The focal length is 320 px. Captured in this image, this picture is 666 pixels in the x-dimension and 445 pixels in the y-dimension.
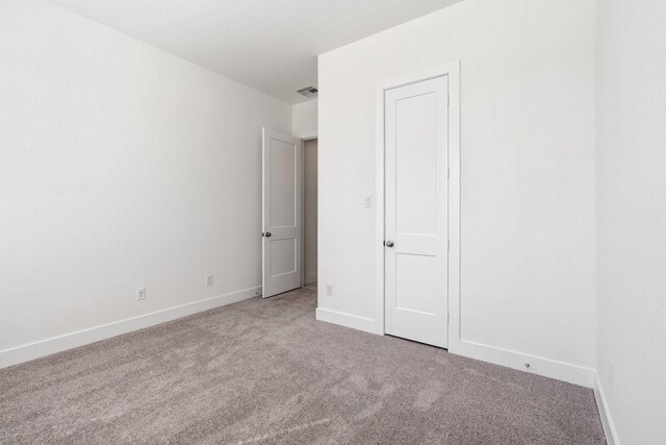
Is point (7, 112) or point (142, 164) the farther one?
point (142, 164)

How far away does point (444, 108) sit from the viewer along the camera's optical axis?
258 cm

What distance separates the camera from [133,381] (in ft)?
6.91

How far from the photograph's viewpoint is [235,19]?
2.75 meters

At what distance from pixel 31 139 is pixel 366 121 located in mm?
2735

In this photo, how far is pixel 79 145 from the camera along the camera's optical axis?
8.90ft

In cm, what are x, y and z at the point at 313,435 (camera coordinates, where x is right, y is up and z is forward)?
(-10, -106, 158)

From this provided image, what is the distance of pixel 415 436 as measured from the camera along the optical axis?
157 centimetres

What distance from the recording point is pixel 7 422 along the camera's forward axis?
170 cm

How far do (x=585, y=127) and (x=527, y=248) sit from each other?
860mm

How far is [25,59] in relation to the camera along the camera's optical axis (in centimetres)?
242

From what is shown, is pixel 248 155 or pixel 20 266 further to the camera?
pixel 248 155

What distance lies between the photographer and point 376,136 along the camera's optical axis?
9.62ft

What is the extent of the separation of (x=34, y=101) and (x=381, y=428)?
3363 millimetres

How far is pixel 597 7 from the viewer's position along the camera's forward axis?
6.50 feet

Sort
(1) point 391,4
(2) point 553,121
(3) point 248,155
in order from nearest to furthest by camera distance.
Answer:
(2) point 553,121, (1) point 391,4, (3) point 248,155

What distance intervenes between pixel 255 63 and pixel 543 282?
348 centimetres

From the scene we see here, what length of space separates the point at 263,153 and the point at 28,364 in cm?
297

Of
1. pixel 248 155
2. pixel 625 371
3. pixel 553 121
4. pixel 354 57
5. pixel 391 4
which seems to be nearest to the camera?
pixel 625 371

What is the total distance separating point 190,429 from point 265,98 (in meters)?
4.00

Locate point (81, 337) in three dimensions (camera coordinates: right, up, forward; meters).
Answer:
(-2.15, -0.98, 2.71)

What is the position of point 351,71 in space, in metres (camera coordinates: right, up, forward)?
(0.18, 1.50, 3.15)
